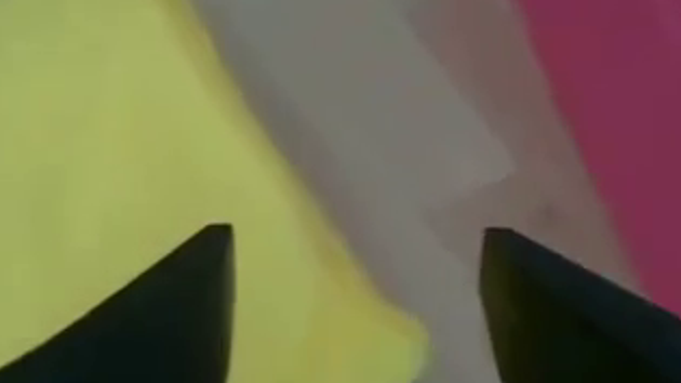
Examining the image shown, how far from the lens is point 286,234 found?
7.94 inches

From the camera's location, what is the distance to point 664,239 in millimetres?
228

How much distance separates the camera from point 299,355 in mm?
183

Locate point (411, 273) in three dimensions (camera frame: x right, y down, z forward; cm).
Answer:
(2.2, 2.5, 22.0)

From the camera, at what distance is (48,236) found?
0.187 m

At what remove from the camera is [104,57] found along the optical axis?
0.219m

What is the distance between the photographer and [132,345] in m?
0.066

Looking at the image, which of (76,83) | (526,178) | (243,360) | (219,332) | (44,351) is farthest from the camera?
(526,178)

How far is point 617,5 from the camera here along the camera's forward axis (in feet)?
0.774

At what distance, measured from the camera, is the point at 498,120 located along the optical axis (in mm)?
263

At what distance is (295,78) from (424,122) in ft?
0.162

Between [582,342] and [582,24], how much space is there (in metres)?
0.205

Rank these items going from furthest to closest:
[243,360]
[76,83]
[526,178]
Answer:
[526,178] > [76,83] > [243,360]

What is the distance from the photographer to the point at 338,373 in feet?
0.599

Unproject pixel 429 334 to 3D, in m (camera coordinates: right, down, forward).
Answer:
(0.026, 0.041, 0.210)

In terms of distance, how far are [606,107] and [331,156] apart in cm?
9.9

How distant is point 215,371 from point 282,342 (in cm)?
9.9

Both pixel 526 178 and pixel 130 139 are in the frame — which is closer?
pixel 130 139

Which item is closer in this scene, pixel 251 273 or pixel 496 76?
pixel 251 273

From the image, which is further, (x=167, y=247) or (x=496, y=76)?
(x=496, y=76)

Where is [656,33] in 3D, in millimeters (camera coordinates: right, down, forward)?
(99, -50, 221)

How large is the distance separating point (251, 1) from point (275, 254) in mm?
116
